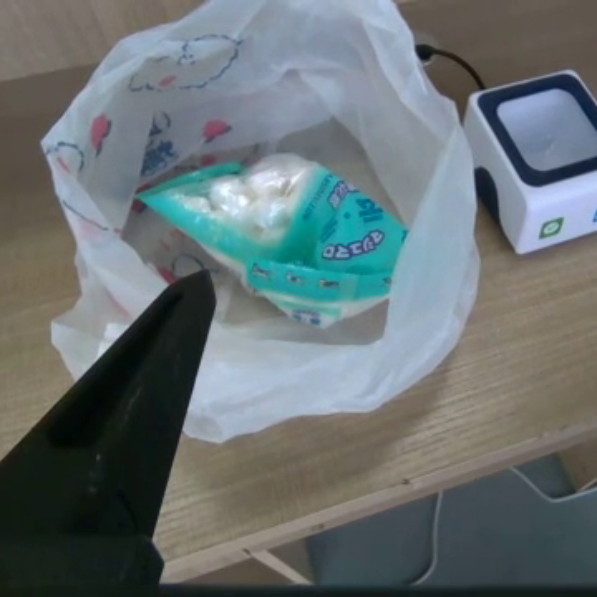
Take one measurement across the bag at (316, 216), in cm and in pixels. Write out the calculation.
Physical size ≈ 22.8 cm
Opposite edges: (72, 227), (474, 209)
Size in pixels = sqrt((474 - 72)^2 + (227 - 209)^2) = 402 px
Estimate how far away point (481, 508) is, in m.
0.99
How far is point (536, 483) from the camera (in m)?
1.03
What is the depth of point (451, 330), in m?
0.30
